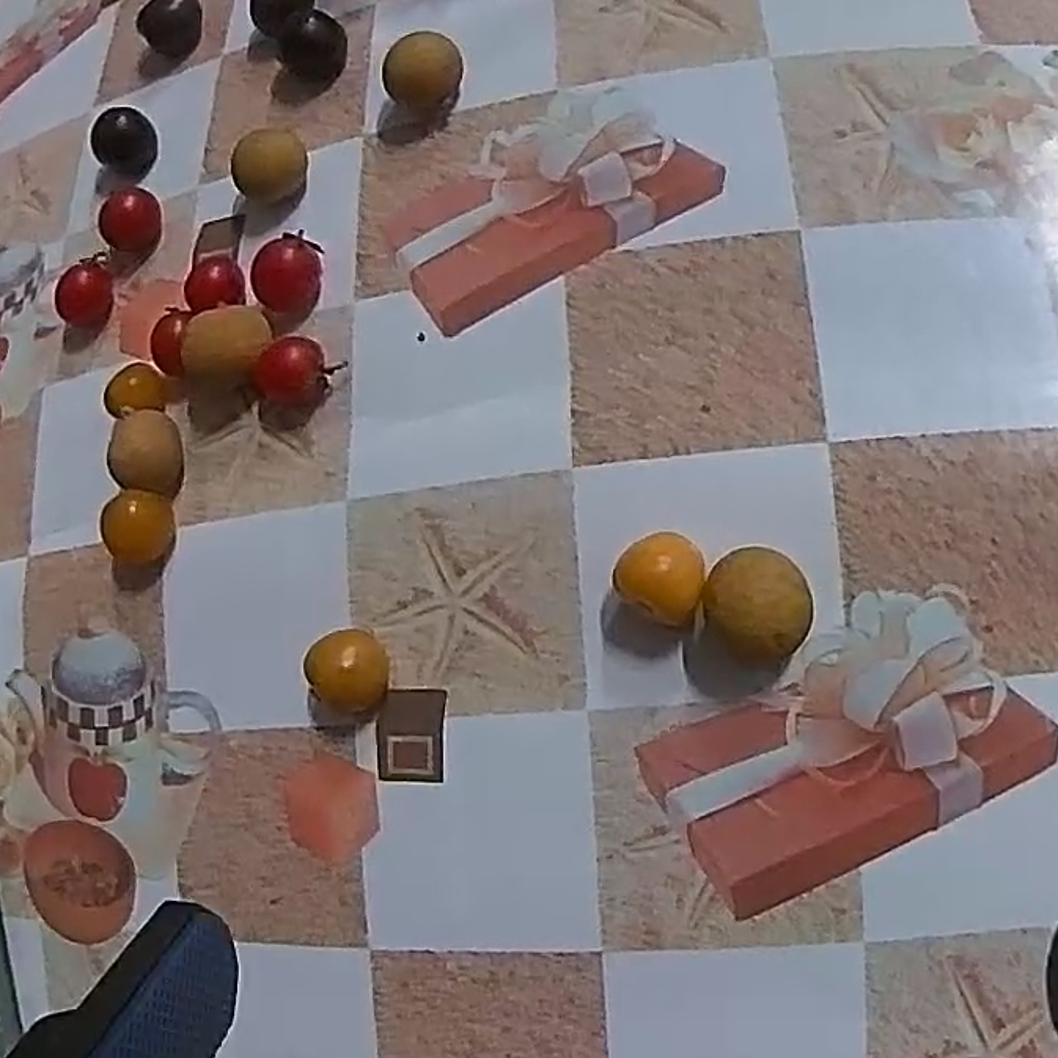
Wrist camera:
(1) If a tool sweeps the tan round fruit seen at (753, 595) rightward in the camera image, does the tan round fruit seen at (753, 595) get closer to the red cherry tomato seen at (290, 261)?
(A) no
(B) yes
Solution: A
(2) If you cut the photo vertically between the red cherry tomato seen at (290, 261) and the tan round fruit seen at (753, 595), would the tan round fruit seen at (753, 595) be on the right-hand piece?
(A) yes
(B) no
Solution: A
